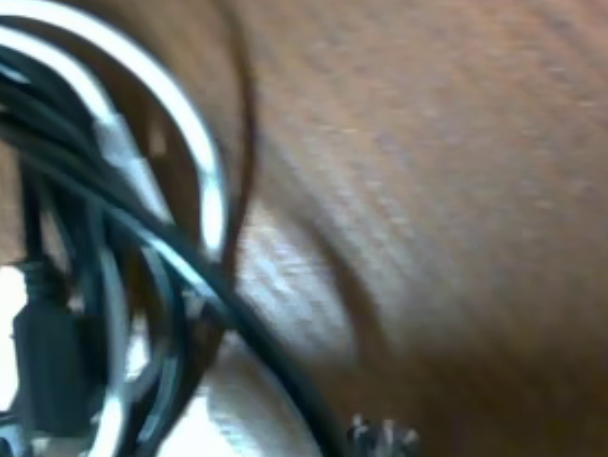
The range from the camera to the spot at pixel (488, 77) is 11.1cm.
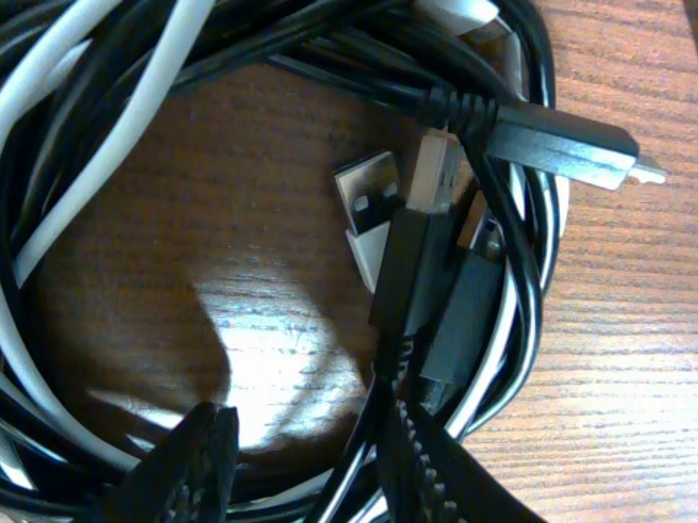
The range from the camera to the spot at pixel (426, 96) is 7.9cm.
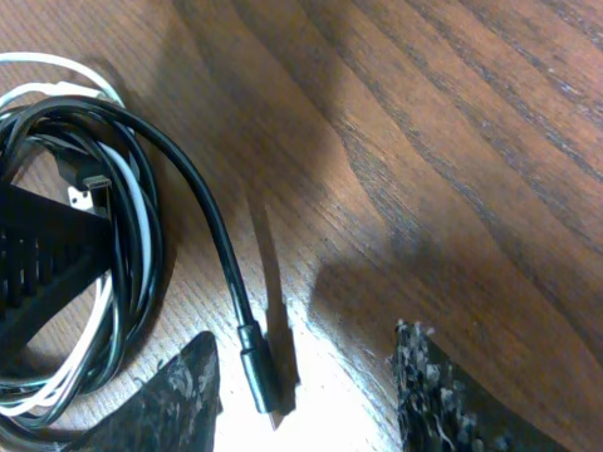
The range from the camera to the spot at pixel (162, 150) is 13.4cm.
